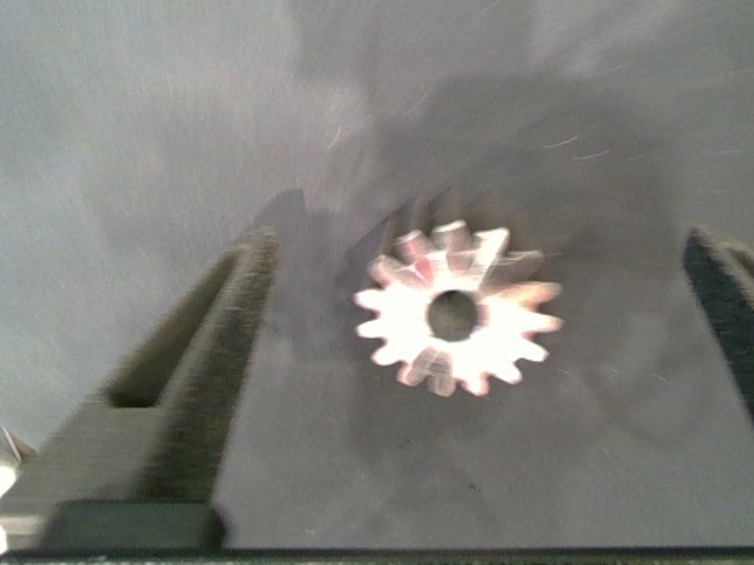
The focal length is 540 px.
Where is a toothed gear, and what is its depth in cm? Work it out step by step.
Position in the image: (459, 264)
Endpoints: (362, 308), (536, 308)
Apparent size = 536 - 362 = 174 px
Actual size ≈ 4.3 cm
Depth = focal length × actual size / apparent size = 540 × 4.3 / 174 = 13.3 cm
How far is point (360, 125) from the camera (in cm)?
14.1
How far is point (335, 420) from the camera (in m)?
0.186
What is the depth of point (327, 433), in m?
0.189
